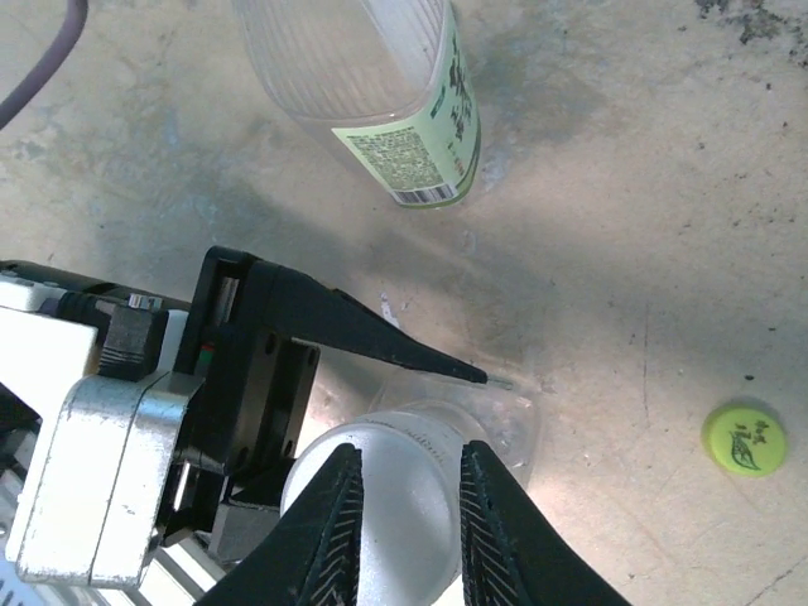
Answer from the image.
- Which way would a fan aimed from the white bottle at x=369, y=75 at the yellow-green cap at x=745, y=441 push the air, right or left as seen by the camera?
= right
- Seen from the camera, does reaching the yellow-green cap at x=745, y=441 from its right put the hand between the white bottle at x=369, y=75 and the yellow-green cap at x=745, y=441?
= no
